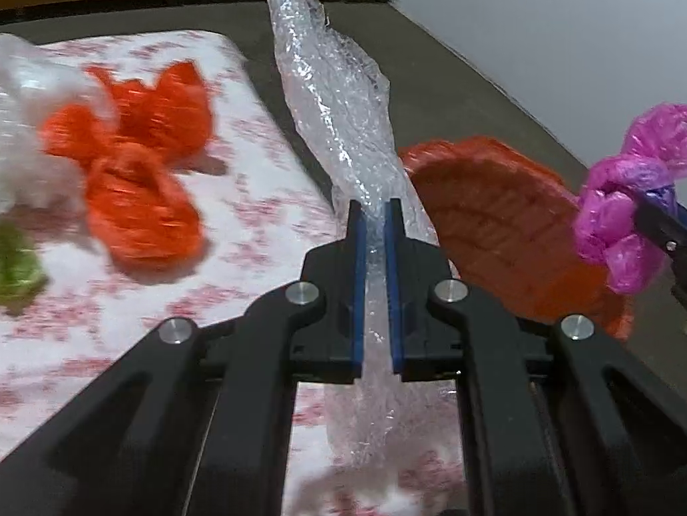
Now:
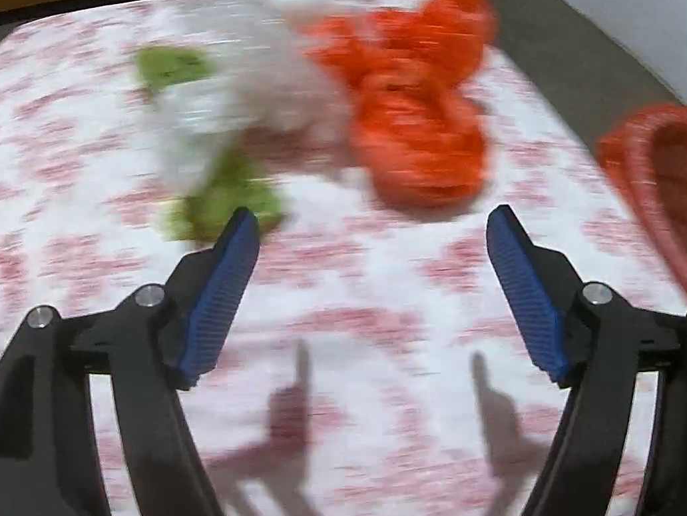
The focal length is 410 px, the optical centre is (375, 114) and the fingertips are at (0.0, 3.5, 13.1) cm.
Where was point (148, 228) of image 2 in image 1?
out of view
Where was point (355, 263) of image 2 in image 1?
[94, 321]
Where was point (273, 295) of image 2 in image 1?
[38, 347]
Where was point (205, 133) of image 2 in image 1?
out of view
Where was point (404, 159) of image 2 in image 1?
[119, 235]
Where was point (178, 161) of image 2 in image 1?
out of view
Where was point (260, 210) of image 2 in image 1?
[26, 277]
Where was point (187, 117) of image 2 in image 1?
out of view
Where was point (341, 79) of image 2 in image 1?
[74, 163]
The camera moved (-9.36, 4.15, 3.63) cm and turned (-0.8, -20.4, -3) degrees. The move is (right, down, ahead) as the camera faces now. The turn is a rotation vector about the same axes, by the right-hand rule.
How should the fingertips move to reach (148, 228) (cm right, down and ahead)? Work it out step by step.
In image 1: out of view, so can't triangulate
Depth by eye ≈ 19.6 cm
Right of the camera ≈ -12.6 cm
Down from the camera ≈ 6.3 cm
From the fingertips = (right, down, depth) - fingertips = (-12.6, 6.3, 19.6) - (0.0, 3.5, 13.1) = (-12.6, 2.8, 6.5) cm
Between the fingers? no
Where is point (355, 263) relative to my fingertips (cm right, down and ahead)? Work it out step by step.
In image 1: (94, 321)
Lens distortion: too large to triangulate
Depth by eye ≈ 20.1 cm
Right of the camera ≈ -1.0 cm
Down from the camera ≈ 7.7 cm
From the fingertips = (right, down, depth) - fingertips = (-1.0, 7.7, 20.1) - (0.0, 3.5, 13.1) = (-1.0, 4.2, 7.0) cm
Between the fingers? no
